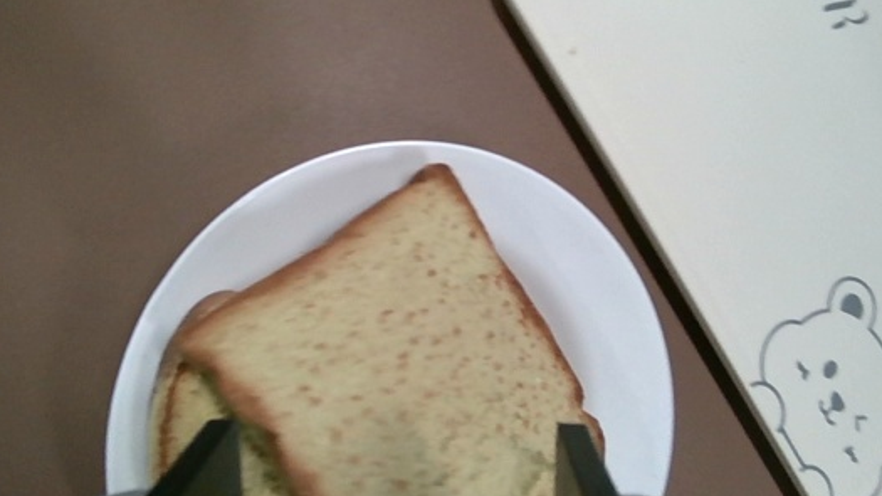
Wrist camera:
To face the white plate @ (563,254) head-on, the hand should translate 64mm to the right and 26mm up.
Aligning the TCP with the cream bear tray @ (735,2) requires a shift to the right.
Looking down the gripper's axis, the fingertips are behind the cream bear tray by 212mm.
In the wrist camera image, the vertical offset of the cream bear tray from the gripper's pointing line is 152mm up.
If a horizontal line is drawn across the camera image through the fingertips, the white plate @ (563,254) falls above it.
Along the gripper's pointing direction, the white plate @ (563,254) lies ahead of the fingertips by 125mm.
